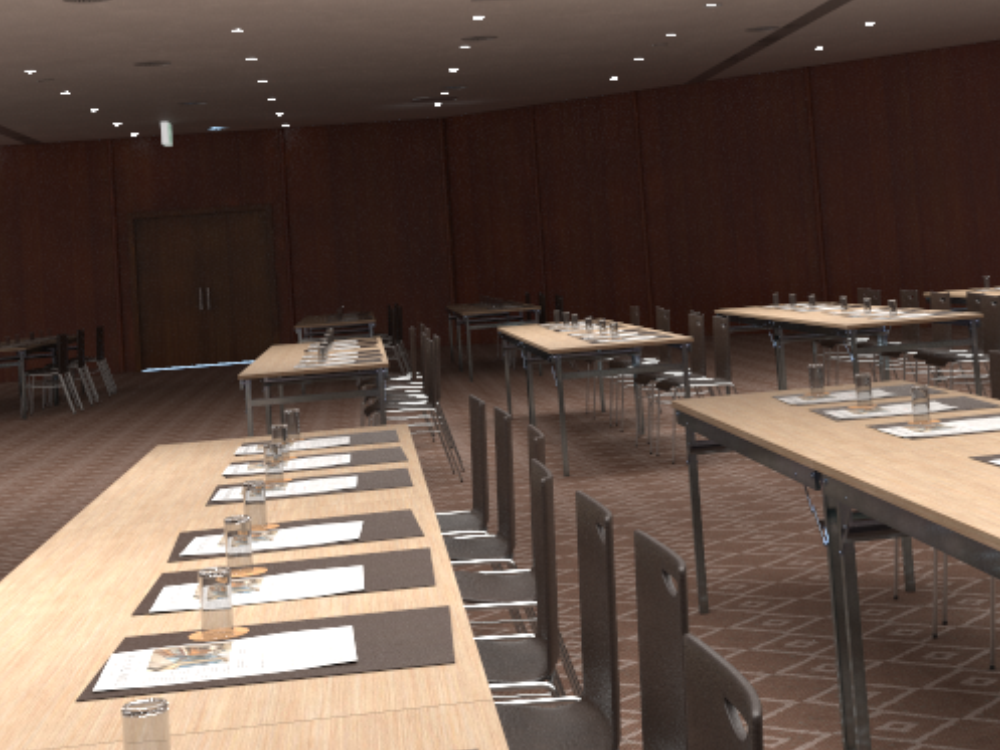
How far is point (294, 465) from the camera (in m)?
5.736
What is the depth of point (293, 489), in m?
5.097
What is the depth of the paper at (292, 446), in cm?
637.1
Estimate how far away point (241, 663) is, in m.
2.873
